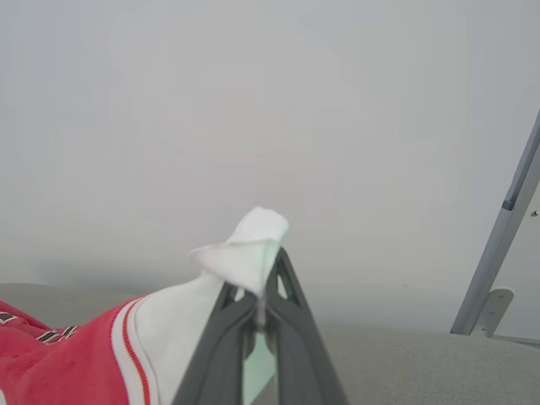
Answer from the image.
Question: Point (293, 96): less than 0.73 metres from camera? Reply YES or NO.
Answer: YES

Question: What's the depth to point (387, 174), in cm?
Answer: 48.9

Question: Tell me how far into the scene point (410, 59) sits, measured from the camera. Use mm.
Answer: 410

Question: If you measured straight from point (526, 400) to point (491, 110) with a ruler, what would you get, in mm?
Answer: 346

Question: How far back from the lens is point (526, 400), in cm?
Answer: 37.7

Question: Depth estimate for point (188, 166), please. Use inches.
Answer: 22.1

